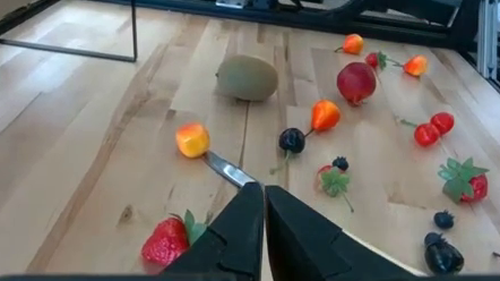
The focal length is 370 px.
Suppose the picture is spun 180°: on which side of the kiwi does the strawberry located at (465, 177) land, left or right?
left
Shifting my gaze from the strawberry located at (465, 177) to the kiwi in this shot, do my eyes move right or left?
left
